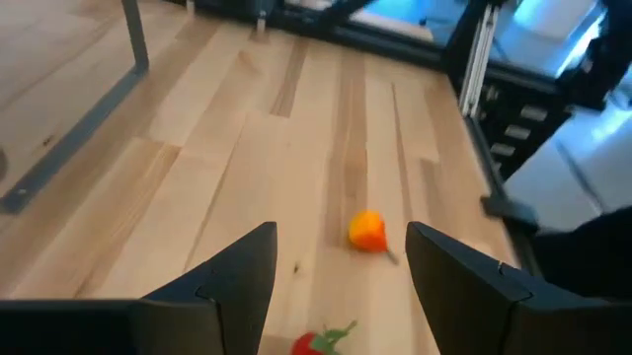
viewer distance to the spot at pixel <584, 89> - 52.8 cm.
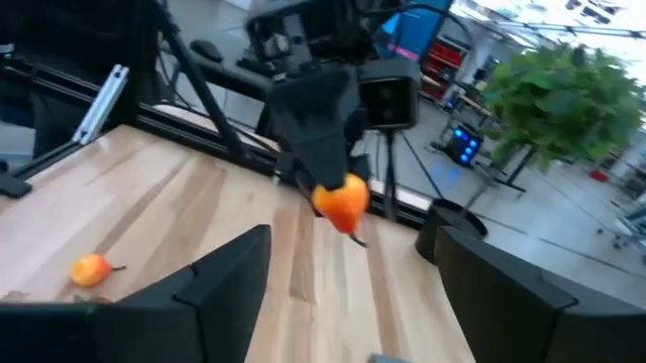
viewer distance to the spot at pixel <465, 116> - 521.8 cm.
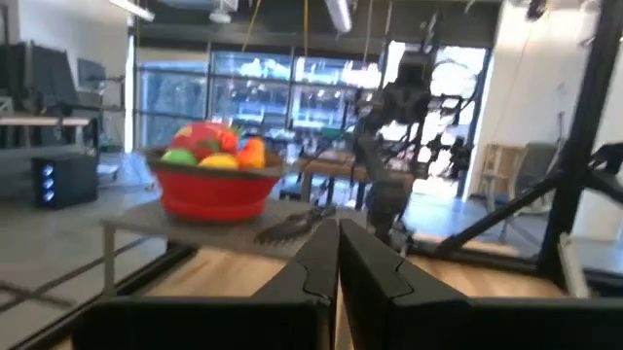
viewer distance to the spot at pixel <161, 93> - 479.8 cm.
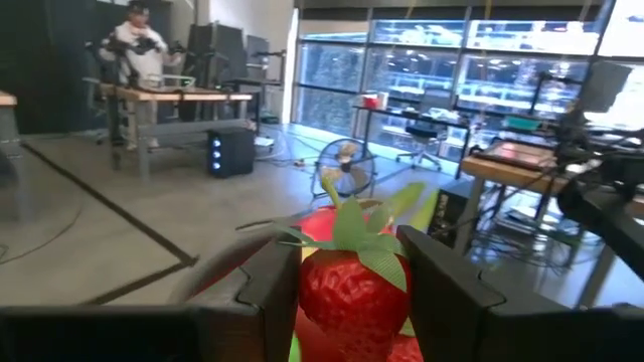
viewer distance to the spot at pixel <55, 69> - 369.7 cm.
